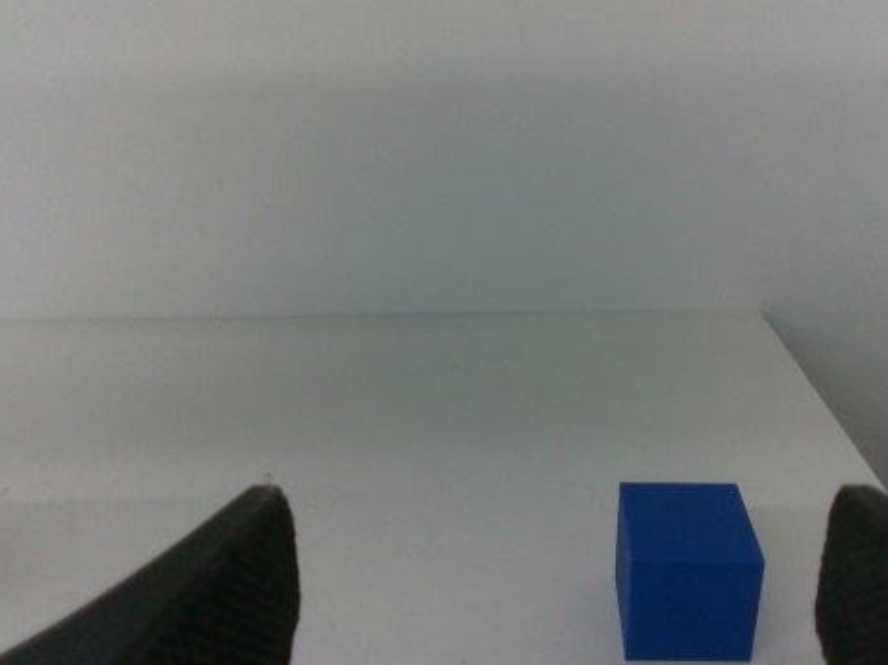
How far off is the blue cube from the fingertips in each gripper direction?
Right: 2.2 inches; down: 4.7 inches; forward: 6.4 inches.
